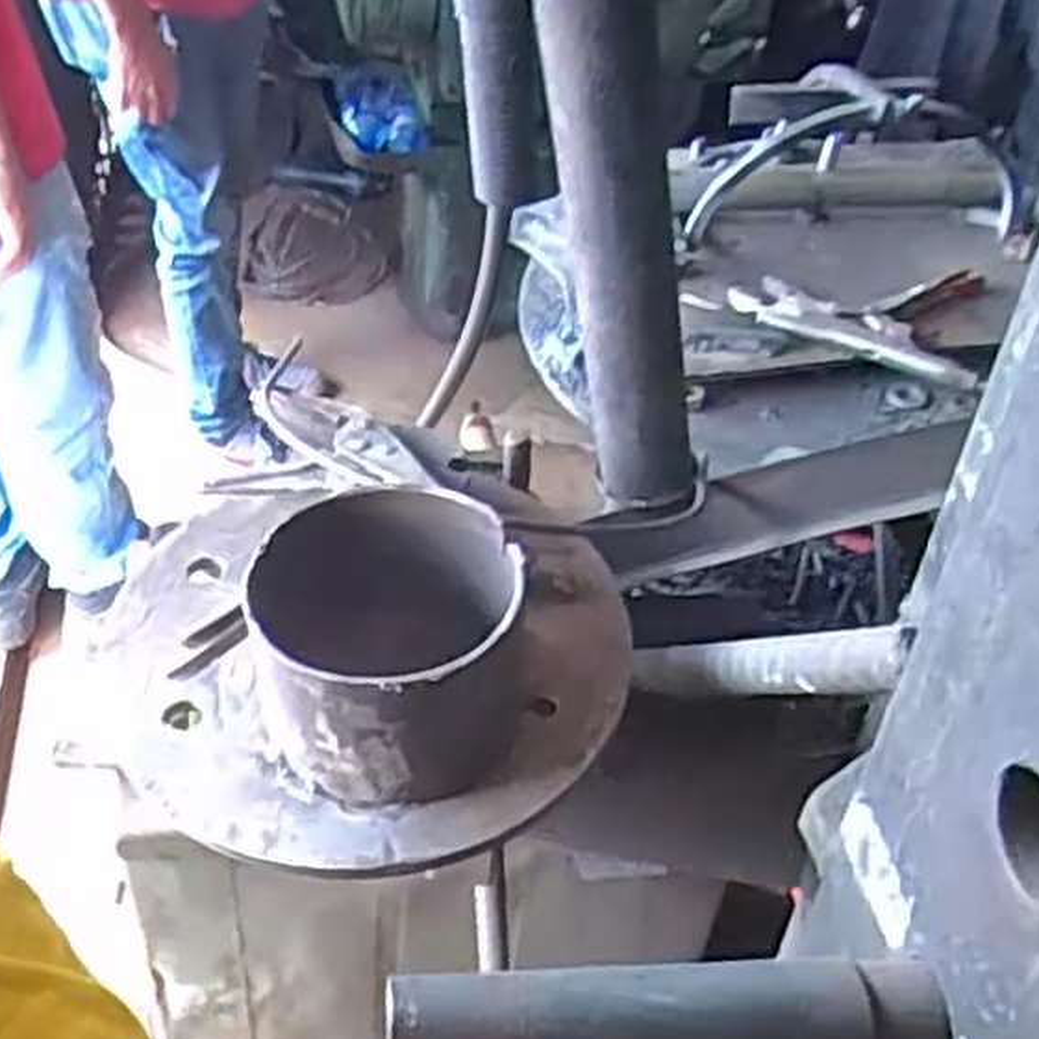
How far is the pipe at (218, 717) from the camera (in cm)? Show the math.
Endpoints: (82, 688), (629, 688)
Real size ≈ 23.9 cm
Size in the image = 629 - 82 = 547 px
Focal length ≈ 1200 px
Distance from the camera = focal length · real size / size in the image = 1200 · 23.9 / 547 = 52.4 cm
